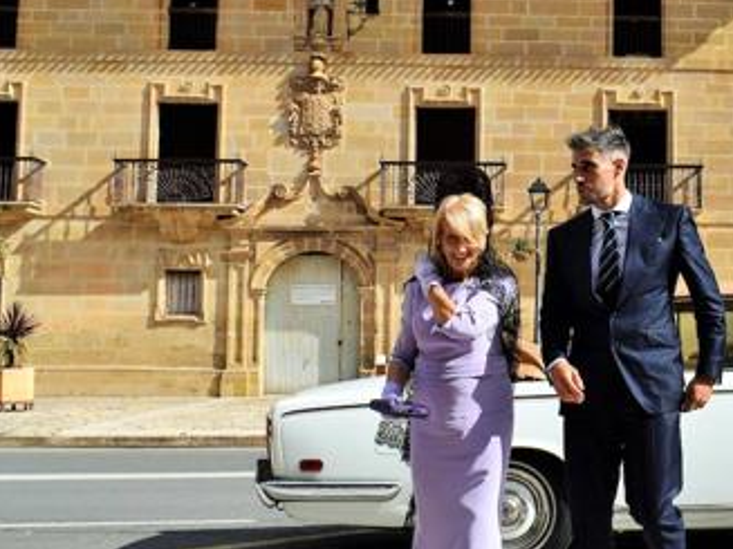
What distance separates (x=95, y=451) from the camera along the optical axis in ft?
47.6

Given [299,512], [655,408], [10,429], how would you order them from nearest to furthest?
[655,408]
[299,512]
[10,429]

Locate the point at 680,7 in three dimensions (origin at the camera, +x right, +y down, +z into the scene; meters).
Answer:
(6.55, -5.60, 22.77)

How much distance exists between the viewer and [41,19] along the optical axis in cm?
2414

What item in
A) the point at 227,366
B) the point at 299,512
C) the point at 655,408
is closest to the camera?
the point at 655,408

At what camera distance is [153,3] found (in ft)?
78.4

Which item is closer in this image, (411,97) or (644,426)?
(644,426)

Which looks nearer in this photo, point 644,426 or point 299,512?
point 644,426

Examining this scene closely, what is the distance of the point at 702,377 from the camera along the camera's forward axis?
390 cm

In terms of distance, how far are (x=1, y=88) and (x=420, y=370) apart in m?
21.9

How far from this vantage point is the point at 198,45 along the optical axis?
78.8 feet

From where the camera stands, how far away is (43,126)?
23940mm

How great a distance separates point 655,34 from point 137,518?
58.5 feet

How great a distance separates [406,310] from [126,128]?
20.6m

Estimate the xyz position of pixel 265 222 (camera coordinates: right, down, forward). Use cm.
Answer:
(-204, -107, 2350)

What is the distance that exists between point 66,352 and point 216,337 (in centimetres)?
298

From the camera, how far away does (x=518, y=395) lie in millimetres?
5821

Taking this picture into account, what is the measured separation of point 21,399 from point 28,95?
700cm

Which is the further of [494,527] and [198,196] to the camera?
[198,196]

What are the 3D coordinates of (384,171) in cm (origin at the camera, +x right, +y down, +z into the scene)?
(38, -212, 2315)

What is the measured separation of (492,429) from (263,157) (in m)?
20.0

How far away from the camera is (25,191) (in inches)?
937

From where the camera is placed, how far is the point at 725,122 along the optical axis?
22.5 m
